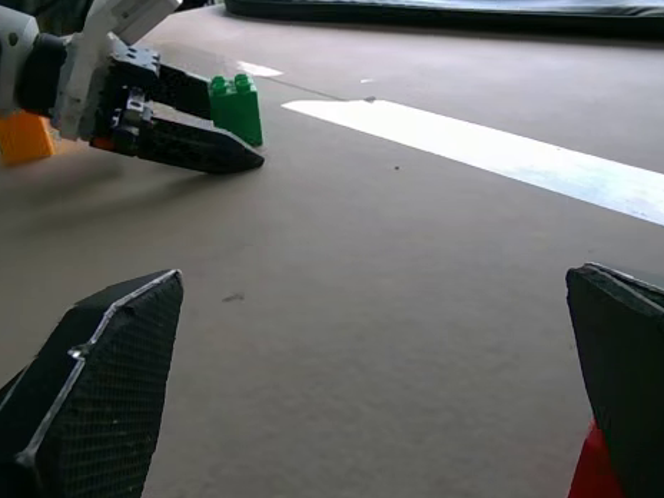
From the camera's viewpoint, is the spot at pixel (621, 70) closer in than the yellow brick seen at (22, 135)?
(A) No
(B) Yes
(A) No

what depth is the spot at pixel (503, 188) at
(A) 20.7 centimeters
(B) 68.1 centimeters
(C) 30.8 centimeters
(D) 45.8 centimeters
(C) 30.8 centimeters

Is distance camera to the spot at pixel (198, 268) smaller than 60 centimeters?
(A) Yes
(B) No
(A) Yes

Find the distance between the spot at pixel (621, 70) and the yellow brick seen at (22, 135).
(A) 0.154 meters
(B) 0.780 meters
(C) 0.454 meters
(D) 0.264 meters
(C) 0.454 meters

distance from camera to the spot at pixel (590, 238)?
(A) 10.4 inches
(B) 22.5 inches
(A) 10.4 inches

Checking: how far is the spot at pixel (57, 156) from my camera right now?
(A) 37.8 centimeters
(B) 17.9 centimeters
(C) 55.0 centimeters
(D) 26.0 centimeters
(A) 37.8 centimeters

